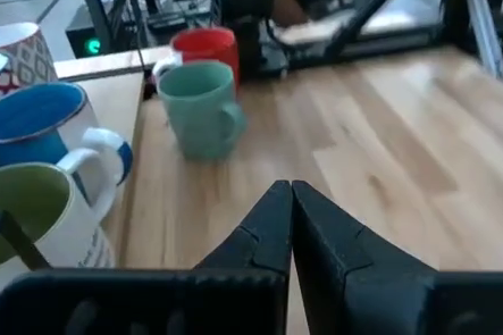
Does a 3.3 centimetres opening suffice to grasp the green mug seen at (203, 123) across its width? (Y/N)
N
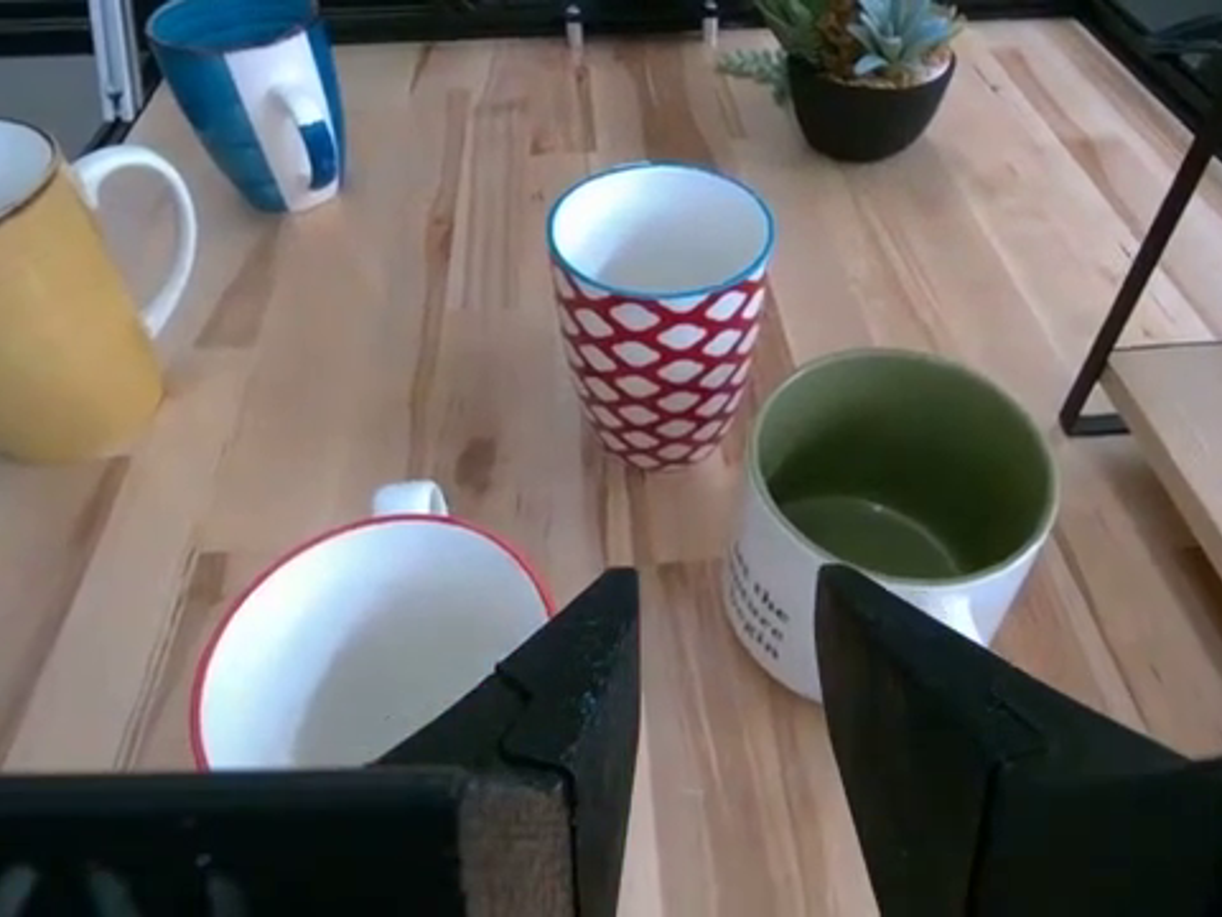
Does a 10 centimetres opening suffice to grasp the red-patterned mug seen at (660, 230) across its width? (Y/N)
Y
